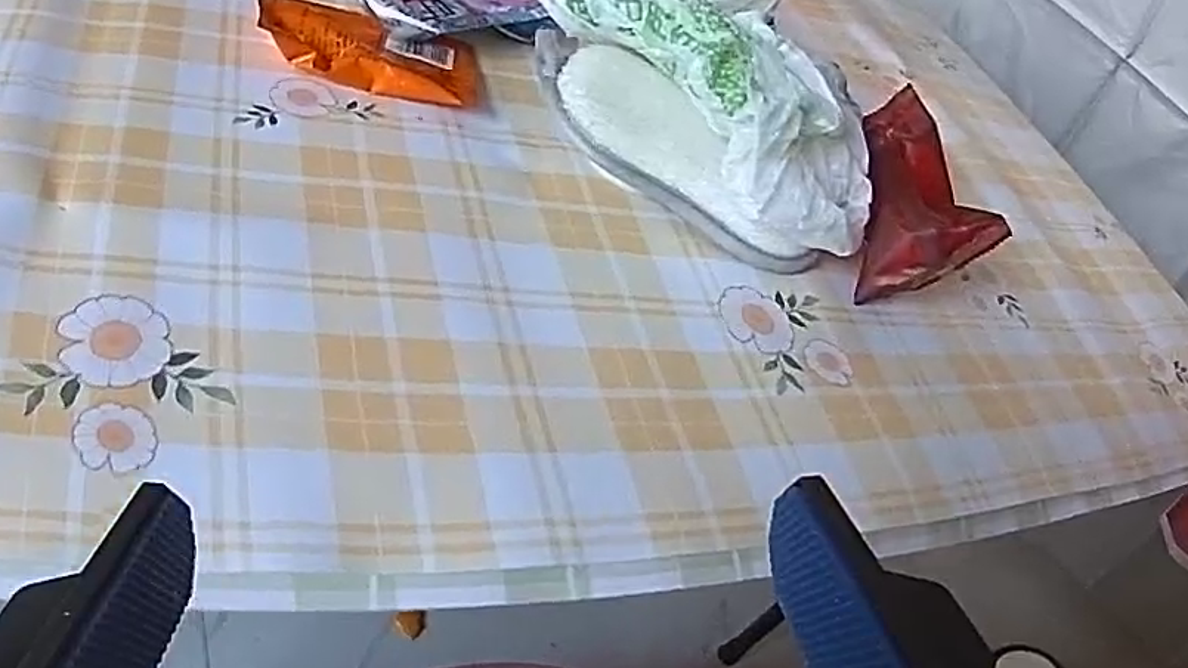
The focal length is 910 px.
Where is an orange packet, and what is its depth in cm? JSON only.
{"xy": [330, 40], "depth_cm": 43.0}
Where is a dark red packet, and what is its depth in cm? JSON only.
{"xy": [921, 234], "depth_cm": 39.8}
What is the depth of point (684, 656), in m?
0.787
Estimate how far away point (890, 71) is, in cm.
67.5
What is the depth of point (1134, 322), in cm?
52.2
